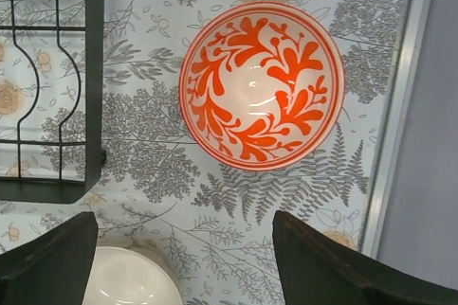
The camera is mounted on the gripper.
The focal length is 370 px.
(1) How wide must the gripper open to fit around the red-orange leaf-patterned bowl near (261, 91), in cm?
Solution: 11.3 cm
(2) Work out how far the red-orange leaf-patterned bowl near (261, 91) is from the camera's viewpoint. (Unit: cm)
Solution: 30.1 cm
